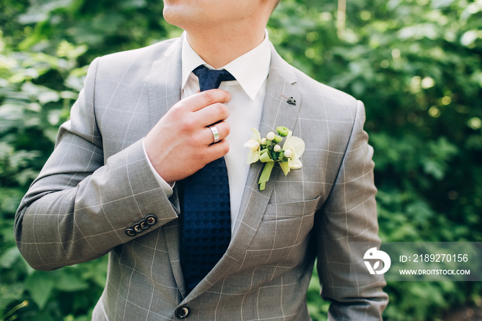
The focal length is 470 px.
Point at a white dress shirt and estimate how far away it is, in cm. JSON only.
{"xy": [238, 109], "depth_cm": 78.9}
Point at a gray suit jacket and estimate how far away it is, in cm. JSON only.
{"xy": [266, 218], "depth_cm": 74.2}
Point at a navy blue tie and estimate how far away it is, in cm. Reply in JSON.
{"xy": [205, 205], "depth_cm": 72.5}
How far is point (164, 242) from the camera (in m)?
0.728
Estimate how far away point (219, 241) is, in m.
0.732
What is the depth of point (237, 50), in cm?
78.6
